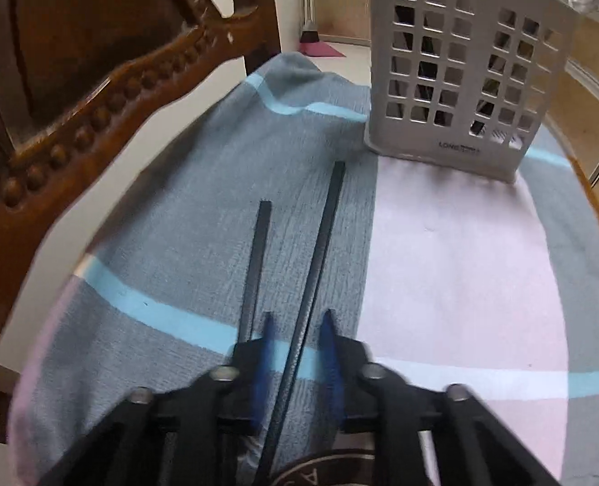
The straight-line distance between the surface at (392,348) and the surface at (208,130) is 199 millimetres.
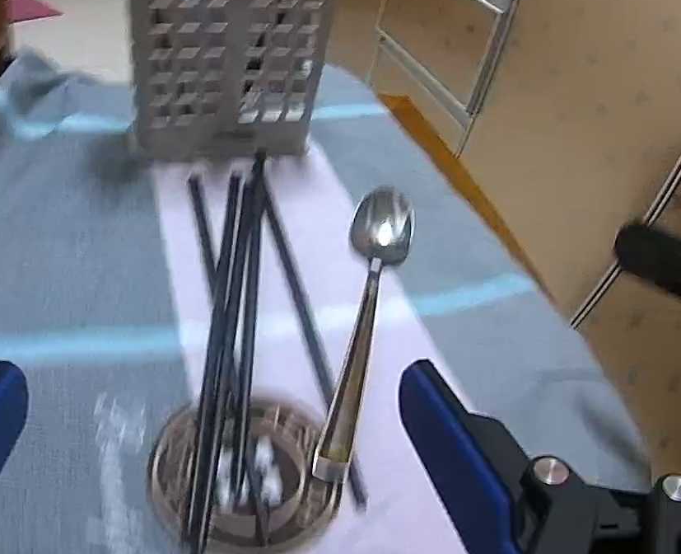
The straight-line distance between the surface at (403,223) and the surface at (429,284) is 46 millimetres.
